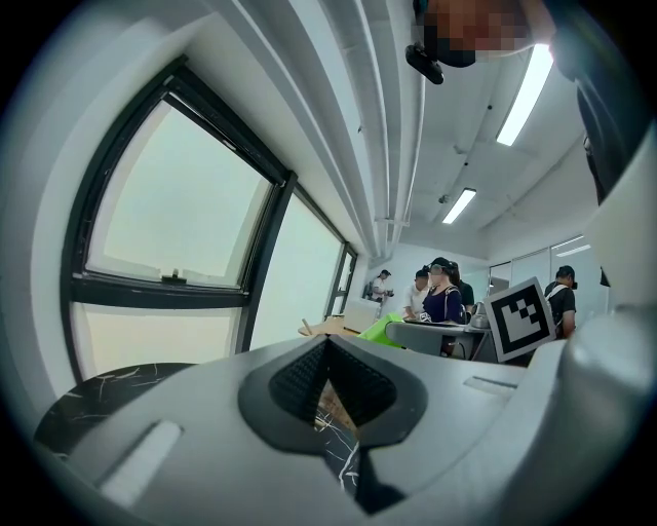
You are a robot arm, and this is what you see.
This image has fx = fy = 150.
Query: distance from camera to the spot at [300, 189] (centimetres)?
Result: Approx. 118.4 cm
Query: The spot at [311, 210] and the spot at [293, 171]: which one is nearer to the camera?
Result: The spot at [293, 171]
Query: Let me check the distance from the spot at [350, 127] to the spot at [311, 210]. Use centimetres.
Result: Approx. 83.0 cm
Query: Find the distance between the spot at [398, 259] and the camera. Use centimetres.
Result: Approx. 394.7 cm
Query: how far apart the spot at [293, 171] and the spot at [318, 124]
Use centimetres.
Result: Approx. 35.8 cm
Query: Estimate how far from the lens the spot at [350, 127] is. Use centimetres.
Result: Approx. 77.3 cm
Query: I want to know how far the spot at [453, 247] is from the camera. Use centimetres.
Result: Approx. 358.1 cm
